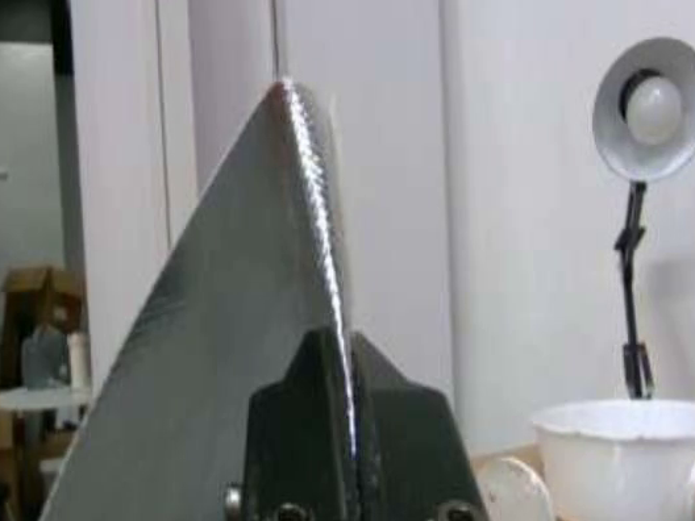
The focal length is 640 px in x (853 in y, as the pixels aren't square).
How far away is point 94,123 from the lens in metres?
1.34

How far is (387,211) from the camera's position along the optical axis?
1.48 m

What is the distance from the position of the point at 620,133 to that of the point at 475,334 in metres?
0.76

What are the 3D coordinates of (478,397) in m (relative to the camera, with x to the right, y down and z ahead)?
(0.303, 0.244, 1.518)

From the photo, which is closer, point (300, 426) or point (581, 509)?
point (300, 426)

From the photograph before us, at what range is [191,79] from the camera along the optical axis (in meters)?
1.19

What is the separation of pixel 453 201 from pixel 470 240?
0.09 metres

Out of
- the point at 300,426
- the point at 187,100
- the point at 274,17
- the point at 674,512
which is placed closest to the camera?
the point at 300,426

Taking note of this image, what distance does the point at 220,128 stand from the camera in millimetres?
1312

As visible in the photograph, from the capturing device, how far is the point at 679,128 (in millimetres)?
773

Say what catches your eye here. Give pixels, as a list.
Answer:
- bag (227, 305)

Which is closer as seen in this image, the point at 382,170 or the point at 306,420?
the point at 306,420

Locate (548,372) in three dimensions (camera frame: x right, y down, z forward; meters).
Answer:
(0.399, 0.173, 1.318)

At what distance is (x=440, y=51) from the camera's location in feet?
5.23

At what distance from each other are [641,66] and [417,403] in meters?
0.76

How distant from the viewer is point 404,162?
1.50 metres

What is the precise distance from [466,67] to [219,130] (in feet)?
1.94

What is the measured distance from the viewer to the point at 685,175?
1.05m
